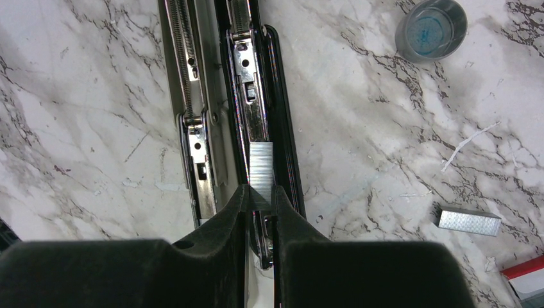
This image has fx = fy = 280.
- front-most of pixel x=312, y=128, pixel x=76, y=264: pixel x=76, y=264
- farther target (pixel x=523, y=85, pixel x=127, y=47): pixel x=127, y=47
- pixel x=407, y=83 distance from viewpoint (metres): 0.169
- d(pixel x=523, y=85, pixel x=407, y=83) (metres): 0.065
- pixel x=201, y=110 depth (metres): 0.164
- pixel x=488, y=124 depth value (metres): 0.167
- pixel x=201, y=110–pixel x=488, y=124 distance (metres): 0.173
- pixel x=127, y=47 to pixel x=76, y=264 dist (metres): 0.195
